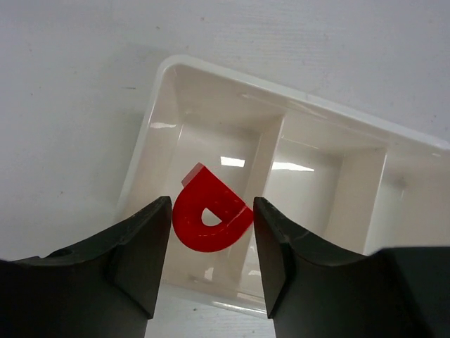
How far is it, along the gripper's heading, from the fingertips to the small white three-compartment plastic tray located at <232, 75> (millimetres)?
Answer:
74
State the distance between the gripper fingertips and the red arch-shaped plastic lego brick located at <211, 241>. In millimetres, please.
Answer:
31
Are you pointing at the small white three-compartment plastic tray located at <232, 75> closely enough that the miss is under 20 millimeters? (Y/N)
Answer:
N.
